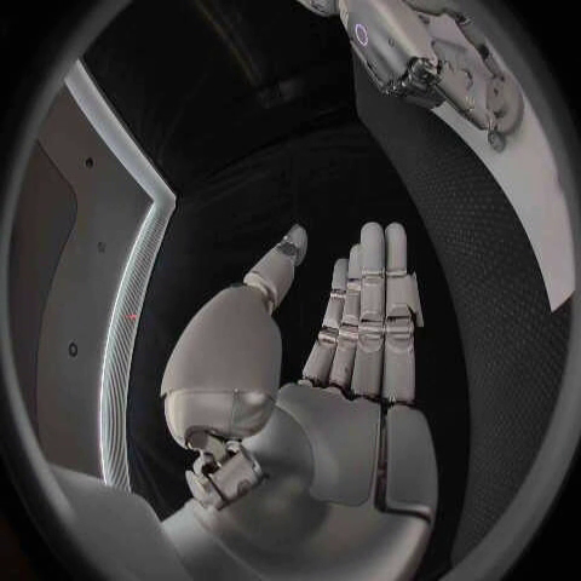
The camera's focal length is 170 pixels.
### Who is nearer to the camera, the point at (206, 253) or the point at (174, 150)?
point at (206, 253)

### Estimate the real-world distance between the point at (179, 195) and the point at (174, 143). Report lengths in centimeters. Digits only.
48.3

### Judging from the image, how far is the point at (202, 136) from the point at (165, 210) (centimeters)? Digits only.
62.4

